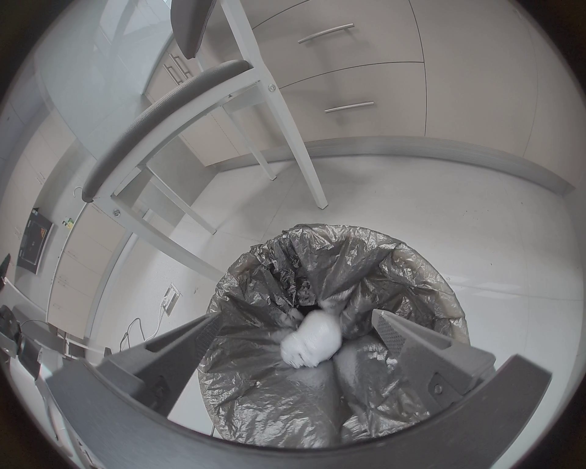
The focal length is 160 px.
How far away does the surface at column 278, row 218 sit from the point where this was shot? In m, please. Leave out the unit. 0.551
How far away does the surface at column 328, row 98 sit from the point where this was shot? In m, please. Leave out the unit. 0.388
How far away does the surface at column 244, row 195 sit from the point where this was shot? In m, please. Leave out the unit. 0.739
